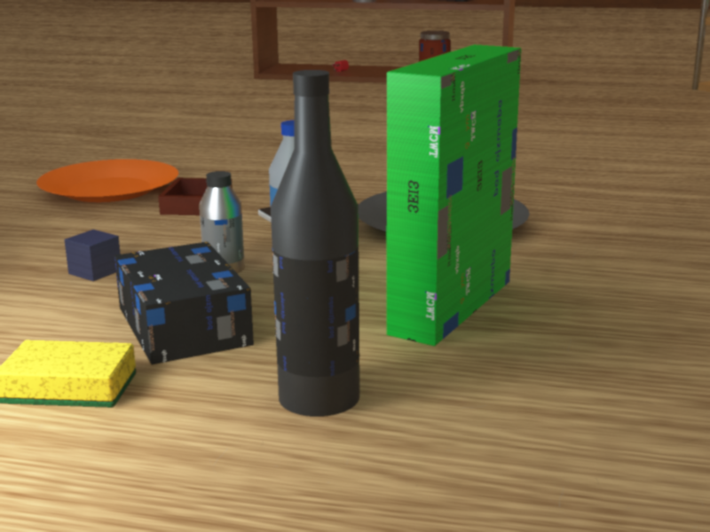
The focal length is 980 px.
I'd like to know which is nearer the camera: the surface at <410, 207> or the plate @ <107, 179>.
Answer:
surface at <410, 207>
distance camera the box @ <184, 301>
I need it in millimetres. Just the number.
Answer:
969
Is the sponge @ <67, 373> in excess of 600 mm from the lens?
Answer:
Yes.
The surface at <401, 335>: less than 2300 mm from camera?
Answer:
Yes.
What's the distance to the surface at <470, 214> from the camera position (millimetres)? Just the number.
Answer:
1032
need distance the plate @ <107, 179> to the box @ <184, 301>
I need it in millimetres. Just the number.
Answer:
703
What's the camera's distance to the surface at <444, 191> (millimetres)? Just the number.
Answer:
962
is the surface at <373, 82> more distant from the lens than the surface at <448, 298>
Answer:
Yes.
